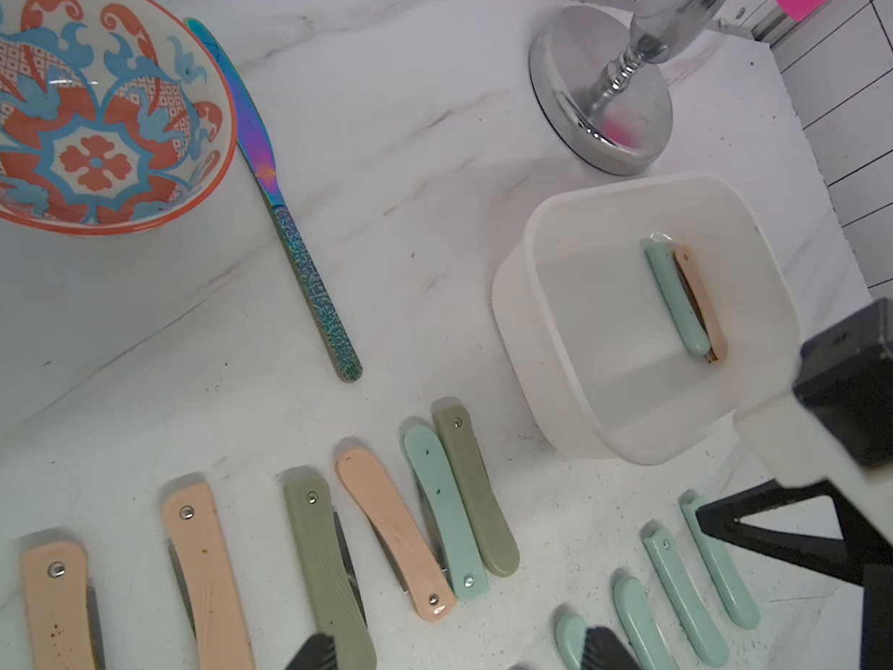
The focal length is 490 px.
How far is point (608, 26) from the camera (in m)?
0.45
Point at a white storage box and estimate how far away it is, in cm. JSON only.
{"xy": [565, 251], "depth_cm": 38.2}
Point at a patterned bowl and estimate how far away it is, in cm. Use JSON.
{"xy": [52, 96], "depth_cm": 23.8}
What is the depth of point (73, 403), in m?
0.22
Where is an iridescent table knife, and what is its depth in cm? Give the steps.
Position in the image: (277, 191)
Endpoints: (205, 26), (355, 380)
Apparent size = √((355 − 205)² + (380 − 26)²) = 384 px
True size ≈ 22.2 cm
Depth = focal length × true size ÷ apparent size = 490 × 22.2 ÷ 384 = 28.3 cm
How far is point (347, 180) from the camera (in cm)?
31.6
